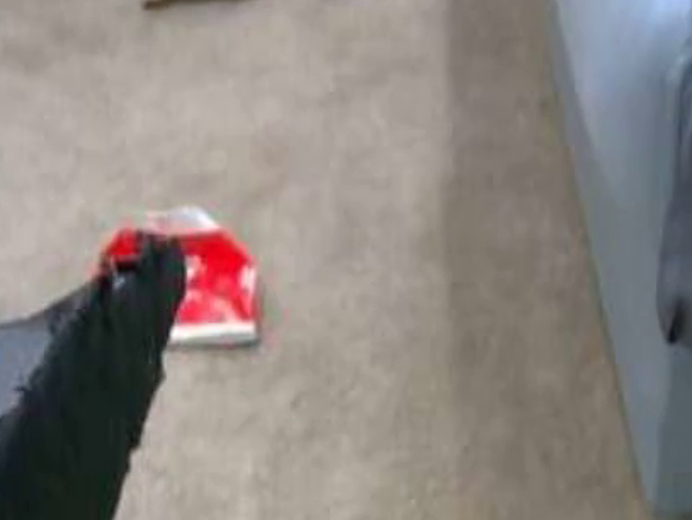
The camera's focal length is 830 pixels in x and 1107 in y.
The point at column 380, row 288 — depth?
0.788m
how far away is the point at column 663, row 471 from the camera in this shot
0.556m
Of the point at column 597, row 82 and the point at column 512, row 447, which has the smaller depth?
the point at column 597, row 82
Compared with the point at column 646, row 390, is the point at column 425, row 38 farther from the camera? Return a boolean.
true
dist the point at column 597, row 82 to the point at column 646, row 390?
0.185m
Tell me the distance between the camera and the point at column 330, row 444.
0.661m
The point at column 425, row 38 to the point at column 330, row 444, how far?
0.606m
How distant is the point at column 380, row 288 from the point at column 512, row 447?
0.199m
